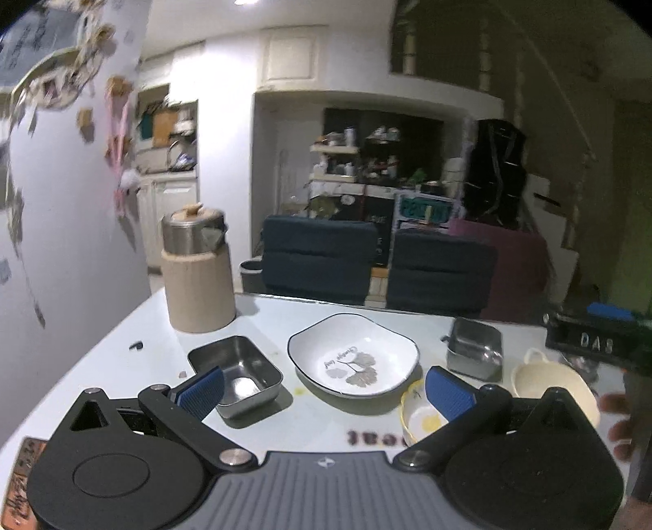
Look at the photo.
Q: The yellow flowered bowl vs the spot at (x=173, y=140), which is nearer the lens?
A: the yellow flowered bowl
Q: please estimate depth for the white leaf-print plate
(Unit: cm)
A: 51.4 cm
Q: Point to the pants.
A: not in frame
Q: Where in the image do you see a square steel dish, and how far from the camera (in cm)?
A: (x=236, y=369), 47.4 cm
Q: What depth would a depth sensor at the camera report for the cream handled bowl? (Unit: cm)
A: 41.5 cm
